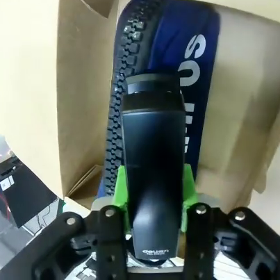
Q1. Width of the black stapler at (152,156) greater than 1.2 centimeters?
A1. yes

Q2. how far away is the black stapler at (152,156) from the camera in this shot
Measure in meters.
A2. around 0.105 meters

